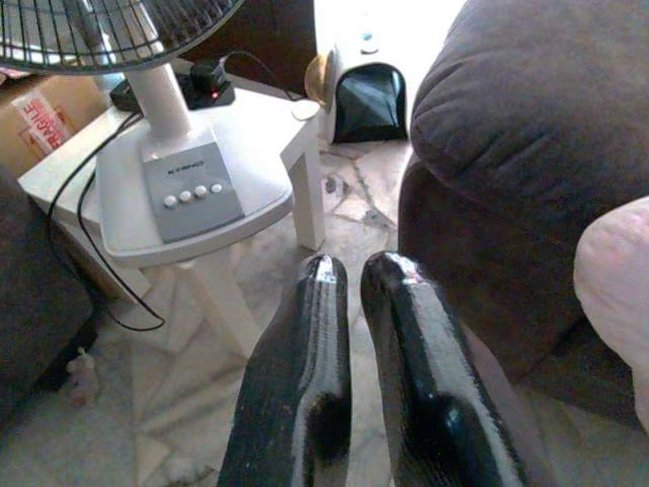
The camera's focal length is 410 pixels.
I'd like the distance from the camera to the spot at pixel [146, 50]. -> 343 mm
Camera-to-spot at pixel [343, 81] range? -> 1119 mm
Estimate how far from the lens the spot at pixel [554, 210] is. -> 316 mm
